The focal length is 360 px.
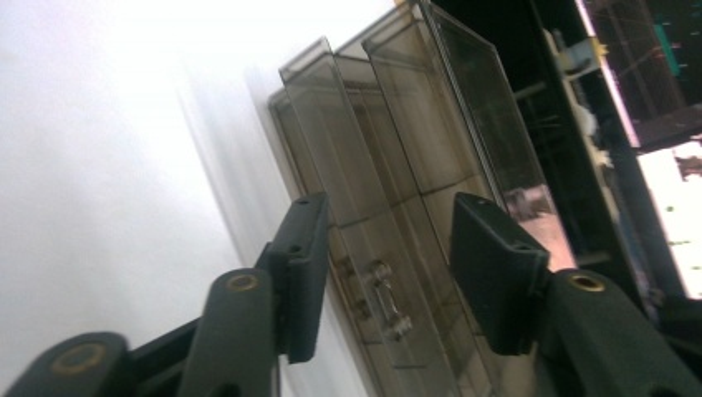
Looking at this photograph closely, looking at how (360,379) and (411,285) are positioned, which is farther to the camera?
(360,379)

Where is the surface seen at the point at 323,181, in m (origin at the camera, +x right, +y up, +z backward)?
(-0.014, 0.010, -0.196)

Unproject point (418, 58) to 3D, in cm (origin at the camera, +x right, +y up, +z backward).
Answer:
(3.0, 6.2, -15.6)

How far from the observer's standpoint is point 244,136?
0.187 m

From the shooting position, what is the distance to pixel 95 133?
5.25 inches

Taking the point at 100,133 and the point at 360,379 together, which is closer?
the point at 100,133

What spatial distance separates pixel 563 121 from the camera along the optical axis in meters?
1.005

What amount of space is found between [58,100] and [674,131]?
4.768ft

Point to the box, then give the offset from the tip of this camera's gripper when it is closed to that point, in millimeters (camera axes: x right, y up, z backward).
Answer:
(398, 124), offset (13, 43, -55)

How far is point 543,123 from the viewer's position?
146.3 cm

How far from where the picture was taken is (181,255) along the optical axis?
147mm

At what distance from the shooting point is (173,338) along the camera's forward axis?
63mm

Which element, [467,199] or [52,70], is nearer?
[467,199]

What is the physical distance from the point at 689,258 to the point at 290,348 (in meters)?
1.450

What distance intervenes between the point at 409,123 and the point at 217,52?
109 mm

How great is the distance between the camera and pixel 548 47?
1.020m

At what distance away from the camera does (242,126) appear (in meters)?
0.188

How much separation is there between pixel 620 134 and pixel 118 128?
138.6 centimetres
